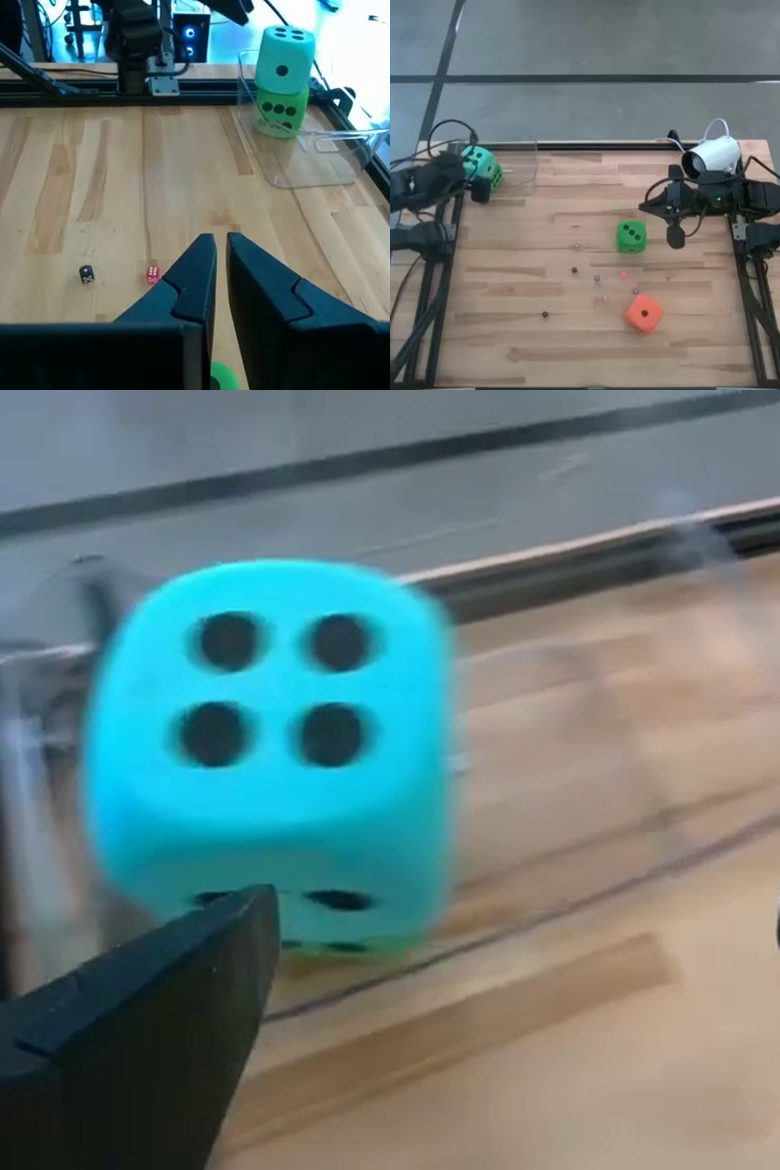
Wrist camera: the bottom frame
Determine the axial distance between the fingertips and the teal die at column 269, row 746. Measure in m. 0.059
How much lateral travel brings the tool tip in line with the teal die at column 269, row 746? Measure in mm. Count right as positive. -57
